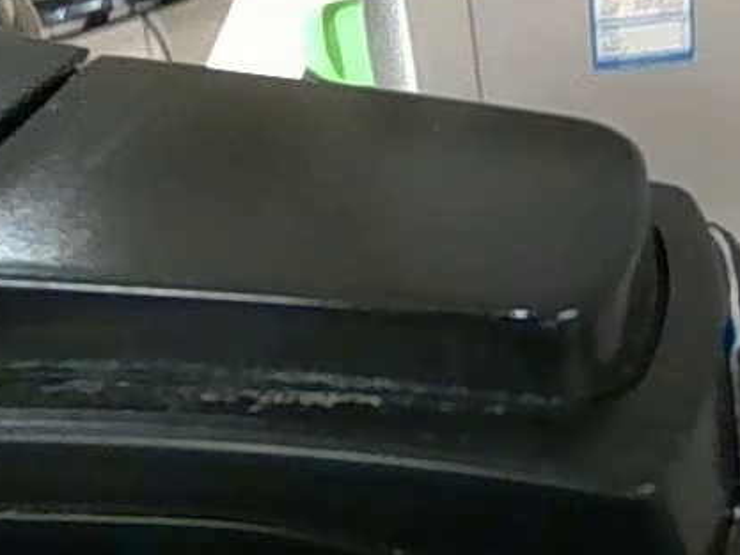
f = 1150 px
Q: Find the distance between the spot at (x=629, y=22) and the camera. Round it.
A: 0.48 meters
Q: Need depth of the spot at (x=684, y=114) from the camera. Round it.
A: 0.50 meters
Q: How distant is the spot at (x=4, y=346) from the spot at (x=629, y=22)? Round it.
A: 0.45 meters
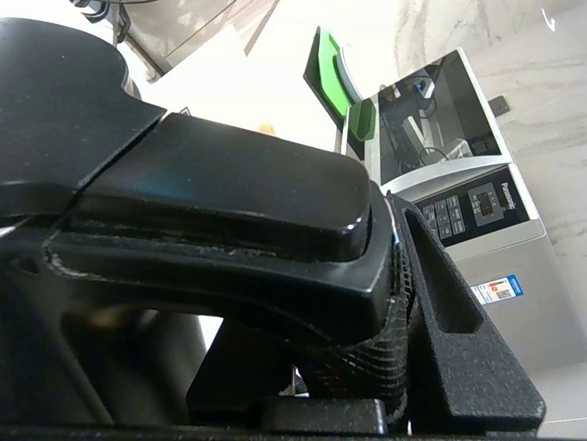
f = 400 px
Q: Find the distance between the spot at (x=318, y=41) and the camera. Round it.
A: 0.92 meters
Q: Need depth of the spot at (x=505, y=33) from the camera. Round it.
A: 1.32 meters
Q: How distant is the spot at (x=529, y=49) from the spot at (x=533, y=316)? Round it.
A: 1.06 meters
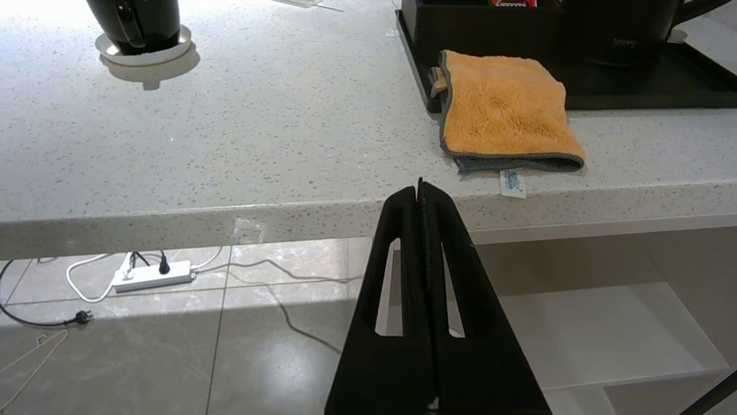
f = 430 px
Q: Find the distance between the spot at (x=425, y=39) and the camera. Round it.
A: 0.45 meters
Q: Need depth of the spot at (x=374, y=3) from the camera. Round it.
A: 0.54 meters
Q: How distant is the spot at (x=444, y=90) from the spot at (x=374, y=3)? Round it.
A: 0.22 meters
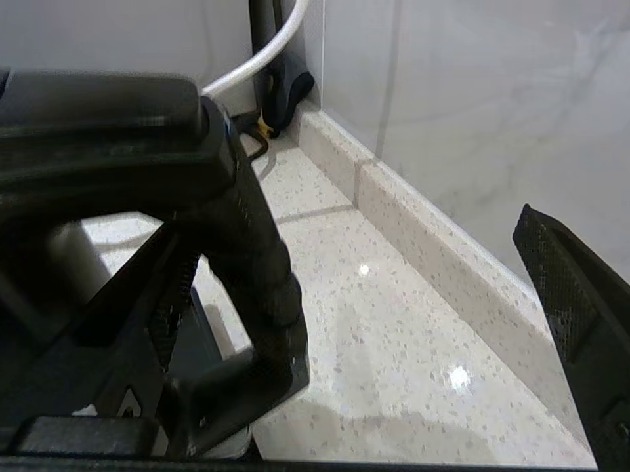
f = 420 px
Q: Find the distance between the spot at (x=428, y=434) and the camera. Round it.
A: 0.22 meters
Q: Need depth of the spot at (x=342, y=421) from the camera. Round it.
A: 0.22 meters
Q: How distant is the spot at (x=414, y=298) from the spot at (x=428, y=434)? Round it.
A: 0.09 meters
